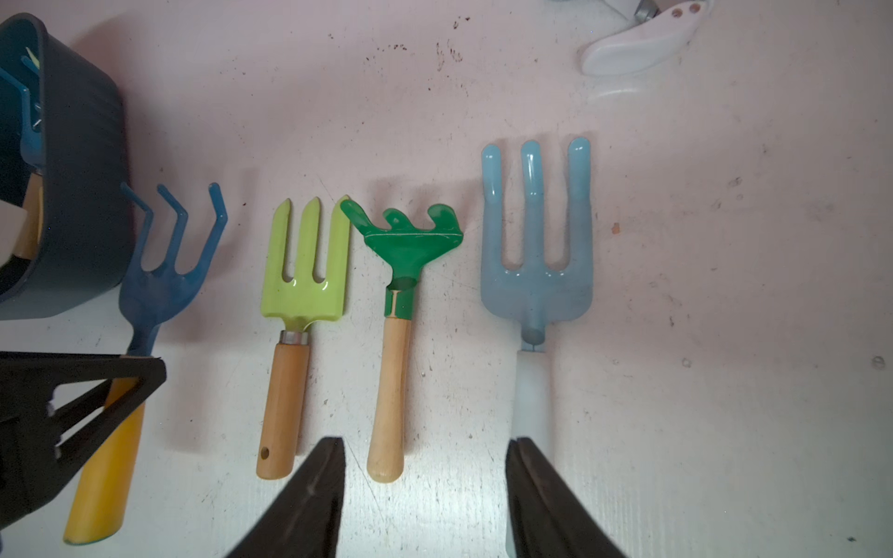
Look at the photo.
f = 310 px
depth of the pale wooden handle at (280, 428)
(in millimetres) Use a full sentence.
The estimated depth of the pale wooden handle at (280, 428) from the camera is 204 mm.
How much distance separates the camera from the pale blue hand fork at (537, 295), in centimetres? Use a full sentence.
From where the picture was taken, the pale blue hand fork at (537, 295) is about 18.7 cm away.
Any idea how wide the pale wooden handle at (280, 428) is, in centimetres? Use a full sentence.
Side to side, the width of the pale wooden handle at (280, 428) is about 2.3 cm.
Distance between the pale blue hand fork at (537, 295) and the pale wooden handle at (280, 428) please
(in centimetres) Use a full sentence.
A straight line from the pale blue hand fork at (537, 295) to the pale wooden handle at (280, 428) would be 18.3 cm long.
